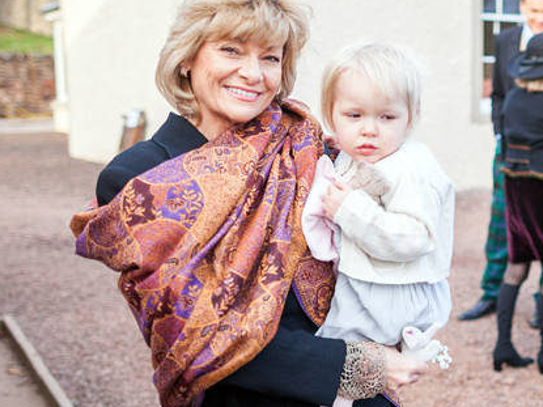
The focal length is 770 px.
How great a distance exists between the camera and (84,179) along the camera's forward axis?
12.7 m

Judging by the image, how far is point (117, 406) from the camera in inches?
167

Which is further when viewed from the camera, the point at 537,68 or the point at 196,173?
the point at 537,68

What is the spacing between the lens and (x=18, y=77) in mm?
27877

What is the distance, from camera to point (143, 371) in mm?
4736

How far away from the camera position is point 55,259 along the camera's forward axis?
307 inches

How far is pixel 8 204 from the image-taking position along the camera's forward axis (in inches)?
425

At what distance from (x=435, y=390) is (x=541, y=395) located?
0.56 meters

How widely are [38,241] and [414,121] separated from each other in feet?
24.4

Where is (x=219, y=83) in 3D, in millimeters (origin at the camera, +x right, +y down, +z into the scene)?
(-102, -243, 1567)

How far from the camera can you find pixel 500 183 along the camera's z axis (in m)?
5.25

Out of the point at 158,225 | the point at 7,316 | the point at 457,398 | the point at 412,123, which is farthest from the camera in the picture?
the point at 7,316

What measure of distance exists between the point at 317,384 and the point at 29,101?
93.2ft

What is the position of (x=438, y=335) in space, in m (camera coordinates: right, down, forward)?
(1.11, 0.88, 4.98)

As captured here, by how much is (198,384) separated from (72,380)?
348 centimetres

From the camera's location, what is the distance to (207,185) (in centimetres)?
145

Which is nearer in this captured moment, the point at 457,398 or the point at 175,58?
the point at 175,58

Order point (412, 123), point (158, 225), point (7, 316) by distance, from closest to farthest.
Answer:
point (158, 225) → point (412, 123) → point (7, 316)

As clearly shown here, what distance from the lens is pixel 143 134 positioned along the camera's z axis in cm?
1249

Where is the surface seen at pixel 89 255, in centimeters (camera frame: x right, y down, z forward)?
(-35, 10, 156)

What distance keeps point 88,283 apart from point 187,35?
18.5 feet

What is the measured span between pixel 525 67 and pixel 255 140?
297cm
